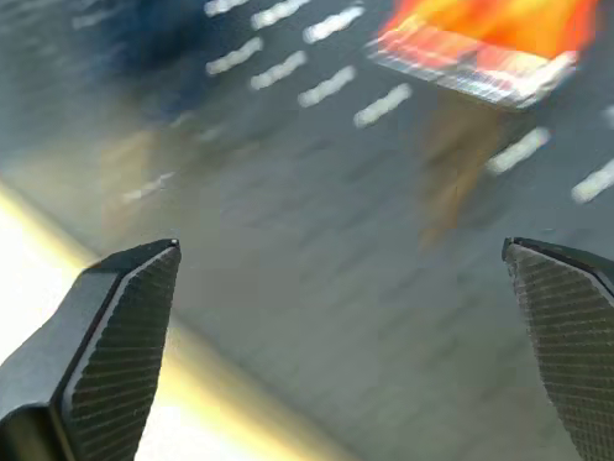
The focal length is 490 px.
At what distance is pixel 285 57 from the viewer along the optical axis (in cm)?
17.8

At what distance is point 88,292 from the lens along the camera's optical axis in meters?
0.074

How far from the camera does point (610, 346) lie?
0.073m

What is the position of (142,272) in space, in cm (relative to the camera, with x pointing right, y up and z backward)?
(-2.8, -0.7, -8.1)

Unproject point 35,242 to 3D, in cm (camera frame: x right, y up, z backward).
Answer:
(-23.5, -1.1, -41.3)

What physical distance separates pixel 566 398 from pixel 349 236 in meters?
0.115

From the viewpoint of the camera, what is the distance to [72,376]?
0.062m

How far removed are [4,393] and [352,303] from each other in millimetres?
158

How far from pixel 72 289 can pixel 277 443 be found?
0.688 feet

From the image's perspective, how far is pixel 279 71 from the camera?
7.15 inches

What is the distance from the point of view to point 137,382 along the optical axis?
0.260ft

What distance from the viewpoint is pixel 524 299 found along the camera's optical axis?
101 mm

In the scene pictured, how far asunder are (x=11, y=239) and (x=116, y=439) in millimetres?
417

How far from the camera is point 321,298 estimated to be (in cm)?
21.7

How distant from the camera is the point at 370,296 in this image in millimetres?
199

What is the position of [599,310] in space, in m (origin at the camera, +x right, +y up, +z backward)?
(0.045, -0.012, -0.076)

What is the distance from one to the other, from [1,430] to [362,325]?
16.5 centimetres
